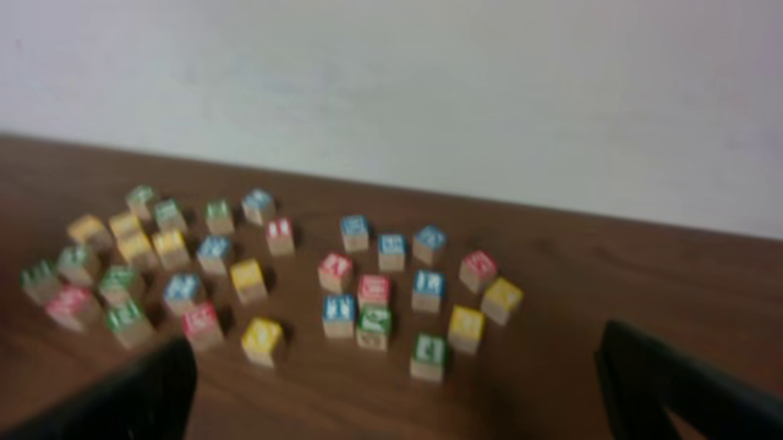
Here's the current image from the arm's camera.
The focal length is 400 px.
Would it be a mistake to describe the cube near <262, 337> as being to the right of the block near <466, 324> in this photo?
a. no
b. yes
b
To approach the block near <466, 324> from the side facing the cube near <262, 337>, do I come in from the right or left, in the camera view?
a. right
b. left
b
